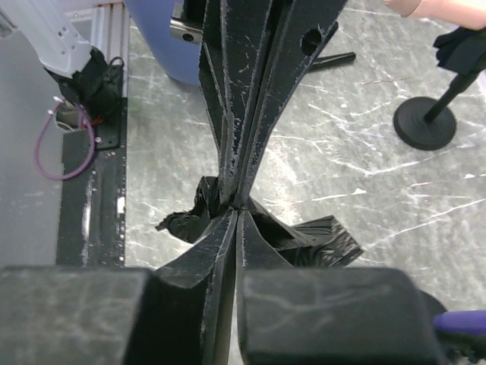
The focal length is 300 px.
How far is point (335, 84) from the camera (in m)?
0.604
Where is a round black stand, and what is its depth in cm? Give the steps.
Position in the image: (422, 134)
Opposite edges: (399, 108), (450, 140)
Span in pixels = sqrt((450 - 399)**2 + (140 - 108)**2) = 60 px
Actual span ~ 10.7 cm
Depth = focal length * actual span / span in pixels = 300 * 10.7 / 60 = 53.5 cm
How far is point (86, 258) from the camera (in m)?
0.505
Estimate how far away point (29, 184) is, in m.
0.563
